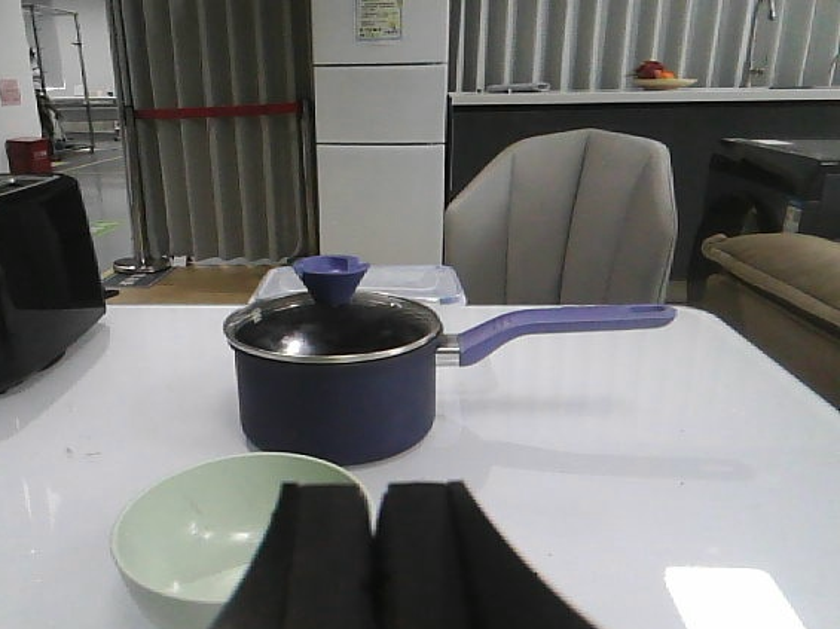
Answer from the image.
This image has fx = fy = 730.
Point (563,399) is 0 mm above the tabletop.
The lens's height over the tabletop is 275 mm.
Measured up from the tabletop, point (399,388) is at 59 mm.
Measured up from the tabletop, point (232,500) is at 26 mm.
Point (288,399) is 55 mm above the tabletop.
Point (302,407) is 51 mm above the tabletop.
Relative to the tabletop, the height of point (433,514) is 214 mm.
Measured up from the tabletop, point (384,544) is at 214 mm.
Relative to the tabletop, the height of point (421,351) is 82 mm.
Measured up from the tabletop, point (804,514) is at 0 mm.
